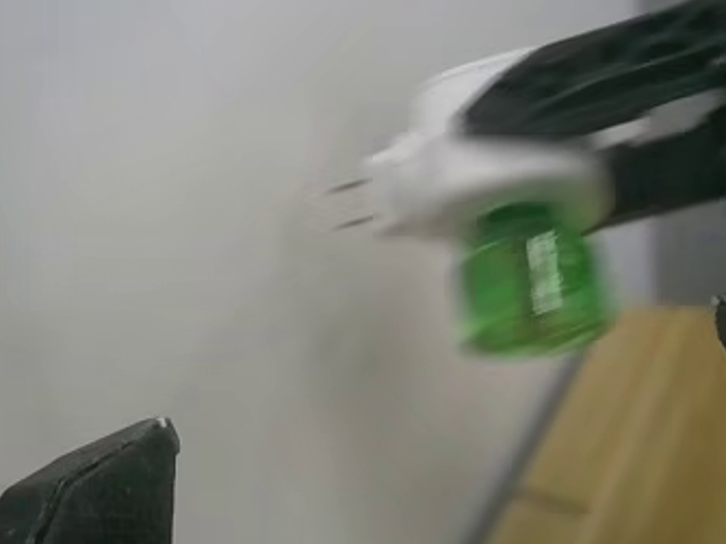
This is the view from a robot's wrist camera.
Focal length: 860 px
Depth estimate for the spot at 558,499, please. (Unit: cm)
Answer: around 50.9 cm
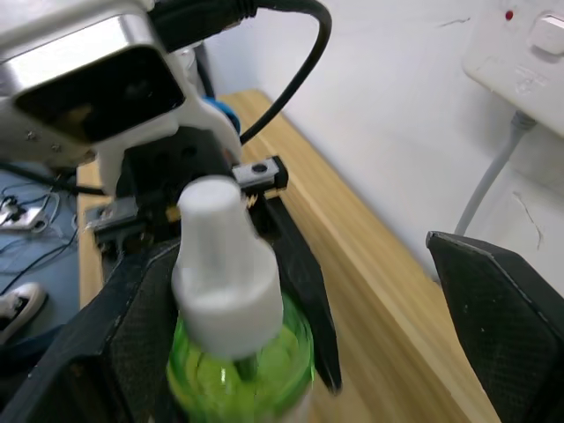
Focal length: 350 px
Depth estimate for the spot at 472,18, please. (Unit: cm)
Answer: around 20.3 cm
